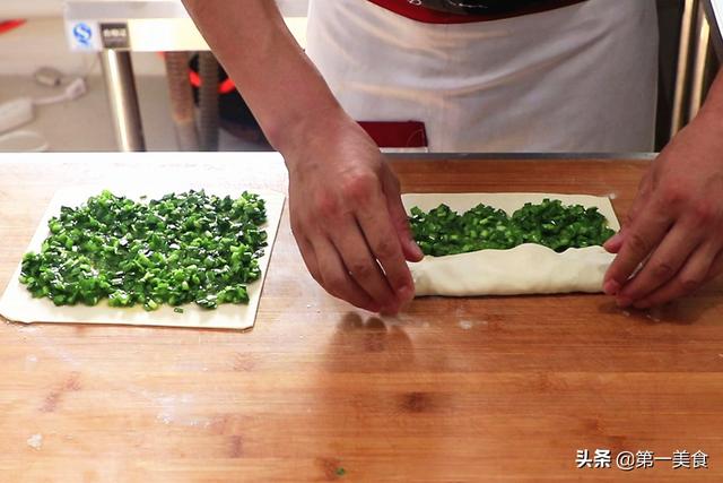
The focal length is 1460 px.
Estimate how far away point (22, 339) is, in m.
1.185
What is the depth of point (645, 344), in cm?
116.3
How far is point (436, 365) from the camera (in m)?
1.147
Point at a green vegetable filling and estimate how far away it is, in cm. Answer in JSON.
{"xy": [151, 252], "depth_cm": 126.3}
